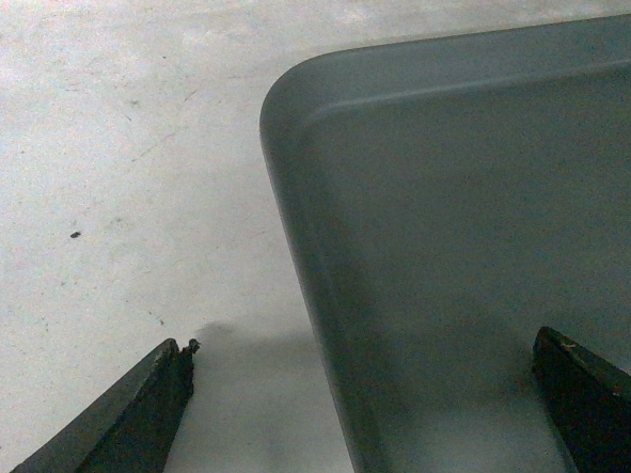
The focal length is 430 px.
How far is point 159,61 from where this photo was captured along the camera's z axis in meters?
0.165

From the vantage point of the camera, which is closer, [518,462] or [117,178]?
[518,462]

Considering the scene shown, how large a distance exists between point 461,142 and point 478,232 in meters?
0.038

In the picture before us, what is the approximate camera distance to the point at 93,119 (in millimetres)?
147

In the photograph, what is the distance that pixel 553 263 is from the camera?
12.1 centimetres

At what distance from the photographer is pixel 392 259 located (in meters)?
0.119

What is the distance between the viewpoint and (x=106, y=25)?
0.577 ft

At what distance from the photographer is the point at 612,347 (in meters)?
0.108

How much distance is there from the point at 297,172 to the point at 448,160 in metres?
0.050

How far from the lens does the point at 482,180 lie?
138mm

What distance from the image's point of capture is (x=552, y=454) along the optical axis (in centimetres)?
9.3

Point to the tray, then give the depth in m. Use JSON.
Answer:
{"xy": [469, 255], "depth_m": 0.121}

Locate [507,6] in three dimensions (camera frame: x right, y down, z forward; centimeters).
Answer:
(9.0, -10.9, 20.6)

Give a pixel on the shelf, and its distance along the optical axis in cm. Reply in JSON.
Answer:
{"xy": [107, 201], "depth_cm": 12.8}

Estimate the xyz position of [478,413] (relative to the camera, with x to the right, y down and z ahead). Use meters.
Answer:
(0.037, 0.041, 0.097)

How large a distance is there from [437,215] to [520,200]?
0.028m

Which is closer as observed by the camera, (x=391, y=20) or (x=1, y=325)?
(x=1, y=325)

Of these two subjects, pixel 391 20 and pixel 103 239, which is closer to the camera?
pixel 103 239

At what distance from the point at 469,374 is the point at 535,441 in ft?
0.064
